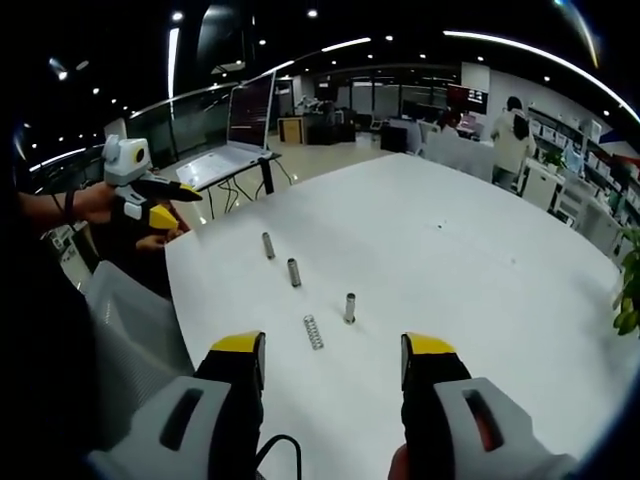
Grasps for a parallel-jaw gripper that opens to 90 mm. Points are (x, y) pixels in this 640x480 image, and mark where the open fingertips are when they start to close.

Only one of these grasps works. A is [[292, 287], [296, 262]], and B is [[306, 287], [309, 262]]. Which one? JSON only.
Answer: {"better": "A", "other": "slips"}

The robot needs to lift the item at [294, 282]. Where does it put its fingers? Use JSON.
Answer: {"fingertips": [[287, 283], [300, 267]]}

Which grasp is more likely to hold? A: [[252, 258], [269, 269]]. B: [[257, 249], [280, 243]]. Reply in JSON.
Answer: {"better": "B", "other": "misses"}

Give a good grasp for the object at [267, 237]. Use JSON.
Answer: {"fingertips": [[259, 250], [278, 243]]}

